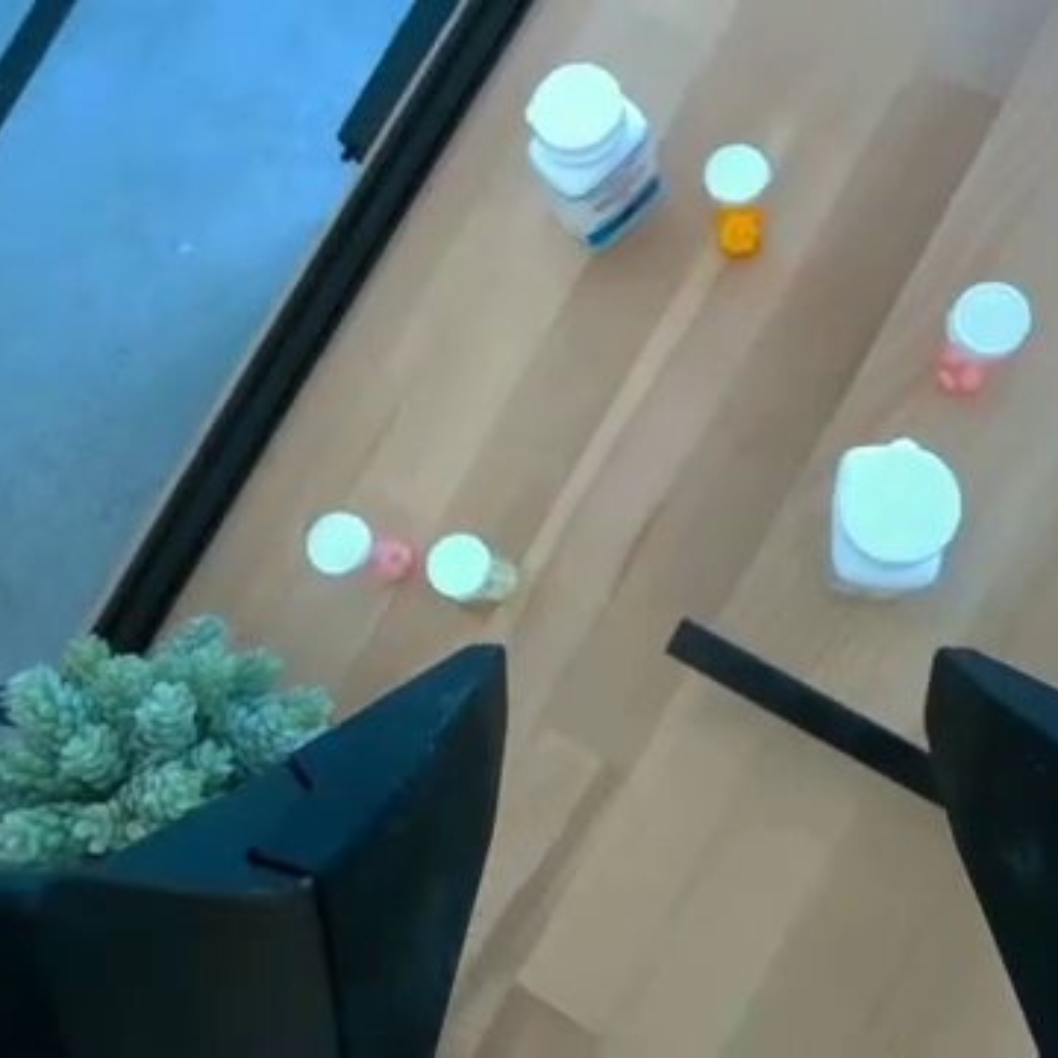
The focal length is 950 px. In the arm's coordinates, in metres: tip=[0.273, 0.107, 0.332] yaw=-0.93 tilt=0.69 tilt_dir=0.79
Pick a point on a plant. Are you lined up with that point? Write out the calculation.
Plant: pixel (148, 730)
Spot straight below the gripper: (750, 821)
Gap right in the image ≈ -0.210 m
Gap up in the image ≈ 0.027 m
Image right, in the arm's axes = (cos(yaw), sin(yaw)) = (cos(-0.93), sin(-0.93)) = (0.598, -0.802)
Image up, in the arm's axes = (-sin(yaw), cos(yaw)) = (0.802, 0.598)
Move = gap right × image right + gap up × image up = -0.210 × (0.598, -0.802) + 0.027 × (0.802, 0.598) = (-0.104, 0.185) m
Goal = tip + move = (0.273, 0.107) + (-0.104, 0.185) = (0.169, 0.292) m
Length of the move = √((-0.104)² + 0.185²) = 0.212 m
Lined up (within 0.02 m)? 0.212 ≥ 0.02, so no
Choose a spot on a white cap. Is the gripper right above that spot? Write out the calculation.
White cap: pixel (991, 318)
Spot straight below the gripper: (750, 821)
Gap right in the image ≈ 0.094 m
Gap up in the image ≈ 0.166 m
Image right, in the arm's axes = (cos(yaw), sin(yaw)) = (cos(-0.93), sin(-0.93)) = (0.598, -0.802)
Image up, in the arm's axes = (-sin(yaw), cos(yaw)) = (0.802, 0.598)
Move = gap right × image right + gap up × image up = 0.094 × (0.598, -0.802) + 0.166 × (0.802, 0.598) = (0.189, 0.024) m
Goal = tip + move = (0.273, 0.107) + (0.189, 0.024) = (0.462, 0.131) m
Length of the move = √(0.189² + 0.024²) = 0.191 m
Lined up (within 0.02 m)? 0.191 ≥ 0.02, so no
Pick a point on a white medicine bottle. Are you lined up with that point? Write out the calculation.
White medicine bottle: pixel (595, 151)
Spot straight below the gripper: (750, 821)
Gap right in the image ≈ -0.053 m
Gap up in the image ≈ 0.267 m
Image right, in the arm's axes = (cos(yaw), sin(yaw)) = (cos(-0.93), sin(-0.93)) = (0.598, -0.802)
Image up, in the arm's axes = (-sin(yaw), cos(yaw)) = (0.802, 0.598)
Move = gap right × image right + gap up × image up = -0.053 × (0.598, -0.802) + 0.267 × (0.802, 0.598) = (0.182, 0.202) m
Goal = tip + move = (0.273, 0.107) + (0.182, 0.202) = (0.455, 0.309) m
Length of the move = √(0.182² + 0.202²) = 0.272 m
Lined up (within 0.02 m)? 0.272 ≥ 0.02, so no
